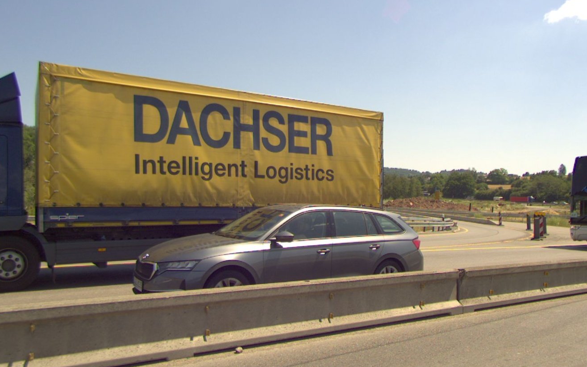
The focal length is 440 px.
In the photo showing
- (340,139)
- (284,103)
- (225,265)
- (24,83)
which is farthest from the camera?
(340,139)

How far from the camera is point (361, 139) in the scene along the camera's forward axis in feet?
34.7

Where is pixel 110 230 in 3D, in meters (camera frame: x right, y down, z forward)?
(-3.45, 0.85, 8.26)

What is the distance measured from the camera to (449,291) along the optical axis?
20.2ft

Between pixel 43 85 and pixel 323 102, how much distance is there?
18.5 feet

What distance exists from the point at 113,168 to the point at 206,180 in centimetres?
170

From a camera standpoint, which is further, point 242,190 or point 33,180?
point 242,190

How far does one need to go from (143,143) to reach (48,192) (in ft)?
5.71

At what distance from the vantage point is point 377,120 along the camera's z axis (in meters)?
10.9

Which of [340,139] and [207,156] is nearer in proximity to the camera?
[207,156]

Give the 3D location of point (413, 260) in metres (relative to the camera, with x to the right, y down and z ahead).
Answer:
(2.00, 1.23, 7.28)

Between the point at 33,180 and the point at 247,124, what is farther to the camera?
the point at 247,124

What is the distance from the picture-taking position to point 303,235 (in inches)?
233

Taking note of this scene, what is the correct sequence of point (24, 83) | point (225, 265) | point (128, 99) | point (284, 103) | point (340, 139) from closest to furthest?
point (225, 265)
point (24, 83)
point (128, 99)
point (284, 103)
point (340, 139)

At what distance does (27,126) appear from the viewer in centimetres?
716

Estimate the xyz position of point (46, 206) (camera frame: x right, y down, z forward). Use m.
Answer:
(-4.95, 0.44, 8.78)

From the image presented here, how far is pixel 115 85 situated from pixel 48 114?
3.95 ft

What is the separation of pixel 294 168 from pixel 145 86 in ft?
11.2

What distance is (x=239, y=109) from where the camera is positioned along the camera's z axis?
8921 mm

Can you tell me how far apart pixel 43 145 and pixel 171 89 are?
9.13ft

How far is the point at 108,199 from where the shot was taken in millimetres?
7600

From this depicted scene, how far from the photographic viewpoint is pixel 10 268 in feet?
22.6

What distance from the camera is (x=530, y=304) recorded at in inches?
265
